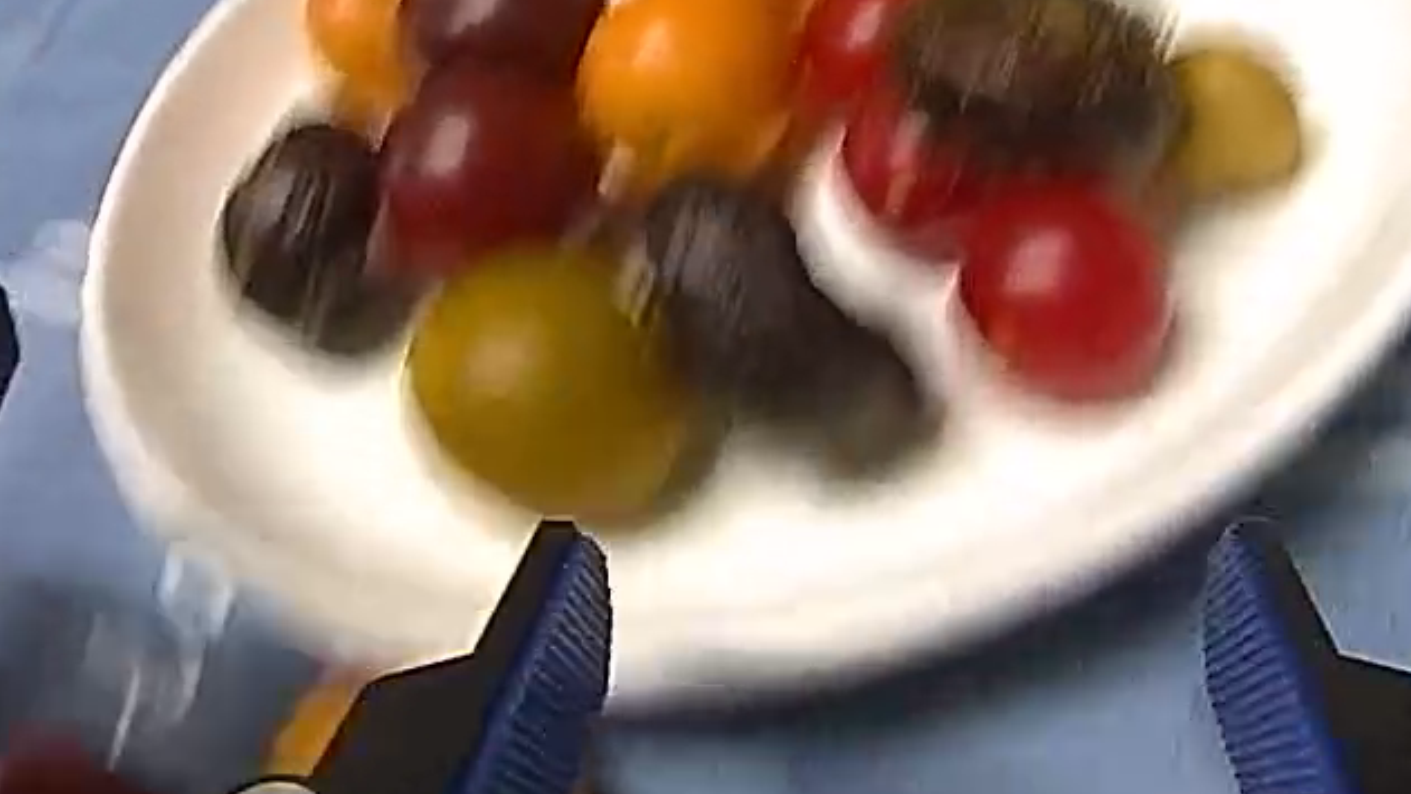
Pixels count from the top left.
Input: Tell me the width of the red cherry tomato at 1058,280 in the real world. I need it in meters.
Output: 0.028
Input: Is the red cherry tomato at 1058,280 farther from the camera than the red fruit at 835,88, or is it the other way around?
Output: red fruit
